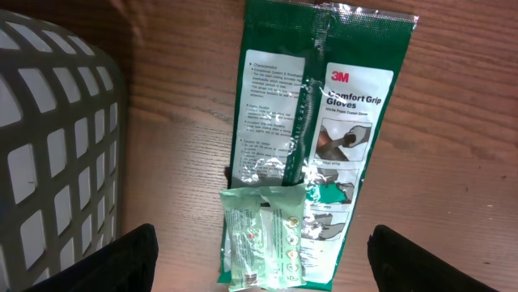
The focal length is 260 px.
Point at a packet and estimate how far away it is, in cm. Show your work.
Position in the image: (263, 209)
Edges: (231, 240), (300, 236)
Size in pixels = sqrt((300 - 231)^2 + (240 - 236)^2) = 69 px
Actual size: about 6.8 cm
Depth = focal length * actual size / size in pixels = 260 * 6.8 / 69 = 25.6 cm
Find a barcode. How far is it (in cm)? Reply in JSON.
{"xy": [251, 278], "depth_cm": 27.6}
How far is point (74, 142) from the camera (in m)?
0.14
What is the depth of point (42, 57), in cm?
12.6
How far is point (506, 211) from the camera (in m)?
0.29
